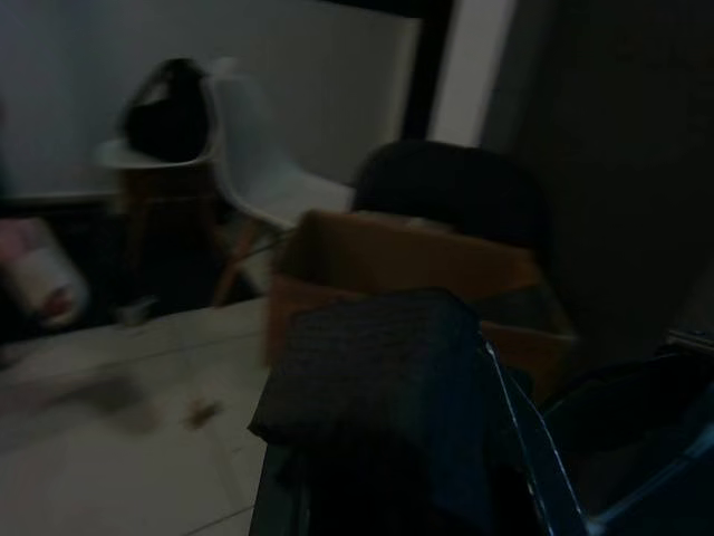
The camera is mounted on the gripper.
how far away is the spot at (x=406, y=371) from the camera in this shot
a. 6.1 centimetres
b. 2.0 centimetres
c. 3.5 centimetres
a
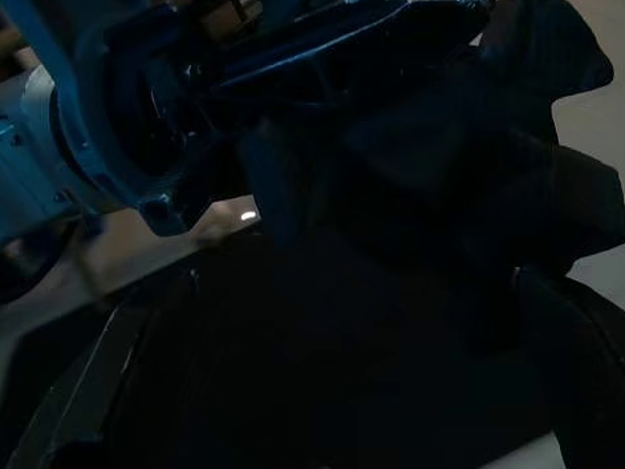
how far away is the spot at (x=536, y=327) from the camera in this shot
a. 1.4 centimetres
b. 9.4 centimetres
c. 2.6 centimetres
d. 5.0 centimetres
b
